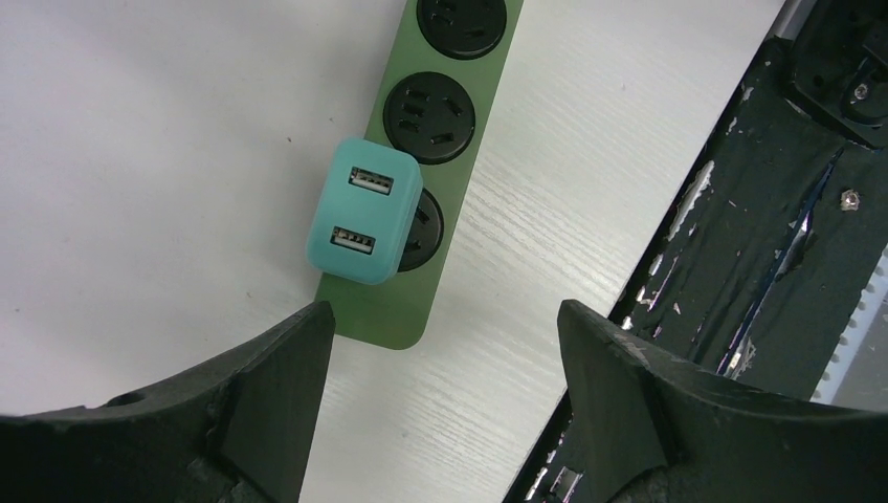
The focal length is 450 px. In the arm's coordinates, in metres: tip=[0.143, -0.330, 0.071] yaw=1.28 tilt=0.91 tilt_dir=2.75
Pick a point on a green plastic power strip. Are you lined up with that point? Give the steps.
Green plastic power strip: at (380, 311)
Spot straight below the gripper: (436, 301)
Offset right in the picture ≈ -0.022 m
Offset up in the picture ≈ -0.003 m
Picture right, in the arm's axes = (cos(yaw), sin(yaw)) = (cos(1.28), sin(1.28)) = (0.287, 0.958)
Picture up, in the arm's axes = (-sin(yaw), cos(yaw)) = (-0.958, 0.287)
Move = offset right * picture right + offset up * picture up = -0.022 * (0.287, 0.958) + (-0.003) * (-0.958, 0.287) = (-0.003, -0.022) m
Goal = tip + move = (0.143, -0.330) + (-0.003, -0.022) = (0.140, -0.352) m
Distance to move = sqrt((-0.003)^2 + (-0.022)^2) = 0.022 m
Lined up (within 0.02 m)? 0.022 >= 0.02, so no
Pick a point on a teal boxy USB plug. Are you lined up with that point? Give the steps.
Teal boxy USB plug: at (371, 191)
Spot straight below the gripper: (436, 301)
Offset right in the picture ≈ -0.022 m
Offset up in the picture ≈ 0.036 m
Picture right, in the arm's axes = (cos(yaw), sin(yaw)) = (cos(1.28), sin(1.28)) = (0.287, 0.958)
Picture up, in the arm's axes = (-sin(yaw), cos(yaw)) = (-0.958, 0.287)
Move = offset right * picture right + offset up * picture up = -0.022 * (0.287, 0.958) + 0.036 * (-0.958, 0.287) = (-0.041, -0.011) m
Goal = tip + move = (0.143, -0.330) + (-0.041, -0.011) = (0.102, -0.341) m
Distance to move = sqrt((-0.041)^2 + (-0.011)^2) = 0.042 m
Lined up (within 0.02 m)? 0.042 >= 0.02, so no
